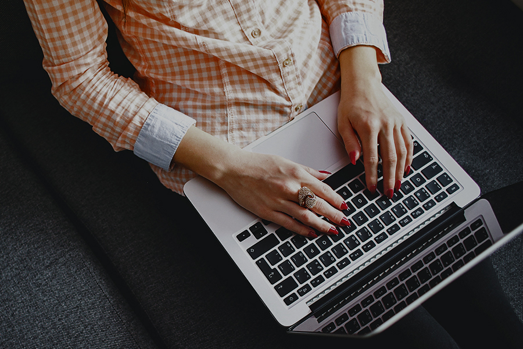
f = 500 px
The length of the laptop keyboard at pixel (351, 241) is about 27.0 cm.
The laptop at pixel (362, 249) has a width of 31.0 cm.
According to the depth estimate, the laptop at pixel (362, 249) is 63.5 cm from the camera.
